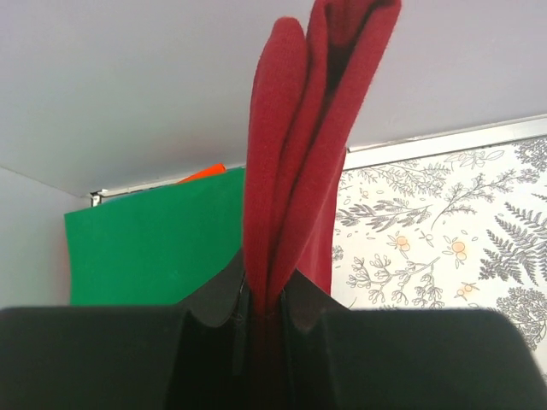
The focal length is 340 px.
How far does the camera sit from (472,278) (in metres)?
0.346

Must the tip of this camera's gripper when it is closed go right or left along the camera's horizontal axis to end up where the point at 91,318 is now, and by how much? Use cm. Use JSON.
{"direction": "left", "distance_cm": 1.6}

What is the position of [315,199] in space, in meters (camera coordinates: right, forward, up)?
(0.013, 0.091, 0.002)

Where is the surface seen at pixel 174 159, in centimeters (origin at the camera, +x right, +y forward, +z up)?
(-11.0, 40.1, 5.8)

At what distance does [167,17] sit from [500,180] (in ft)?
1.209

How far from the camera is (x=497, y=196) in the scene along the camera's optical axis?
36.3 centimetres

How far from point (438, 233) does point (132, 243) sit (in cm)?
34.3

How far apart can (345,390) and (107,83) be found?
288mm

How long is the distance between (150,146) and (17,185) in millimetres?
170

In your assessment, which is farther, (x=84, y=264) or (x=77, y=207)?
(x=77, y=207)

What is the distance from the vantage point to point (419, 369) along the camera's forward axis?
0.098 feet

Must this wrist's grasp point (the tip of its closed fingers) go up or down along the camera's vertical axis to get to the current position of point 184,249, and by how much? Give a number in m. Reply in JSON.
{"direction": "down", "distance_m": 0.027}

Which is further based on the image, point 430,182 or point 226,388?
point 430,182

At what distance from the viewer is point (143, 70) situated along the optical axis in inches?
9.88

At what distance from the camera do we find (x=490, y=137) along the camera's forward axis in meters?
0.381

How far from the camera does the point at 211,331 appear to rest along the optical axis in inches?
1.73

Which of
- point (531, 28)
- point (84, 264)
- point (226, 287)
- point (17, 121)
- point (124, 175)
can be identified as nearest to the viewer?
point (226, 287)

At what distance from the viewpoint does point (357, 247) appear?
0.380 metres

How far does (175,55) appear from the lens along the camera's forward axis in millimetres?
240

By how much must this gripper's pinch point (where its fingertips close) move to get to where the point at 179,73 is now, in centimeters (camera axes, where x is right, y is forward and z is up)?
(-6.6, 11.0, 12.2)

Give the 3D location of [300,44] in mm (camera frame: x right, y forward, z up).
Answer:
(10, 98, 48)

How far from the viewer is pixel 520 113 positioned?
0.365 m

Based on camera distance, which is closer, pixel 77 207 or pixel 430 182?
pixel 430 182

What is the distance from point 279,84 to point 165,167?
1.155ft

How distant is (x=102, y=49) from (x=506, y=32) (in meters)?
0.295

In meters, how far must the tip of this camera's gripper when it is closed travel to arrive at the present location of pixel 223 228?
0.213

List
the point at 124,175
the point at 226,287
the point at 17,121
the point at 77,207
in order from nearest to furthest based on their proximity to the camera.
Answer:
the point at 226,287 < the point at 17,121 < the point at 124,175 < the point at 77,207
